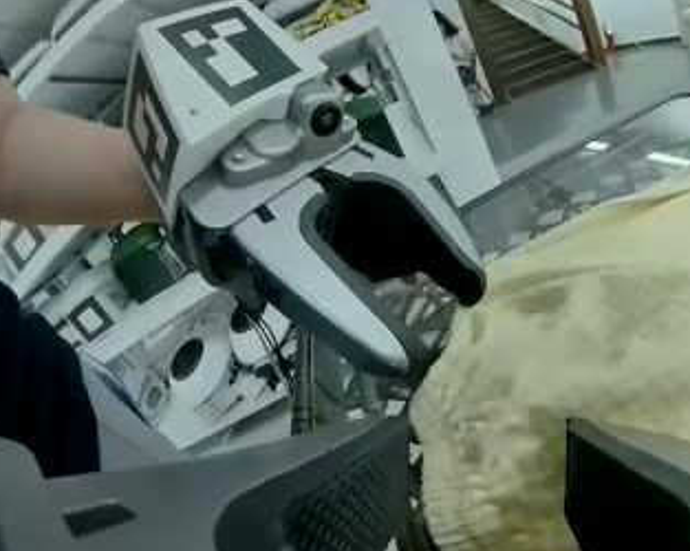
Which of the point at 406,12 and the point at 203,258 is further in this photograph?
the point at 406,12

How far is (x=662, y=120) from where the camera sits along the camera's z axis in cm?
27.0

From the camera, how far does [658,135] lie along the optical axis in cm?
25.5

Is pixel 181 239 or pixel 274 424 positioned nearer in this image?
pixel 181 239

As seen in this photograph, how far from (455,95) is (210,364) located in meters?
1.389

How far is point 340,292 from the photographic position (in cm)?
14.1

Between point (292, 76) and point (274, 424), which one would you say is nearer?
point (292, 76)

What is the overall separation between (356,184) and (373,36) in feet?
2.898

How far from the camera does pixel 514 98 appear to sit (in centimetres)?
287.7

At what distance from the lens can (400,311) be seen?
28.4 centimetres

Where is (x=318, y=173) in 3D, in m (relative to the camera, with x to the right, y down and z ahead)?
(-0.015, -0.053, 0.176)

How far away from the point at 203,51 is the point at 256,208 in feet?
0.234

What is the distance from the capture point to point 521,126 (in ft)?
7.258

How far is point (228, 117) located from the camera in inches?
5.17

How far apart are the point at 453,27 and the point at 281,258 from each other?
3.374 meters

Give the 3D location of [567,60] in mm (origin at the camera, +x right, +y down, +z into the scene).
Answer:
(2308, -2511, 2747)

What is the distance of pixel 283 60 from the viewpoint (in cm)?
15.5

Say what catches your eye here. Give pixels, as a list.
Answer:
- bunched hem [497, 468]
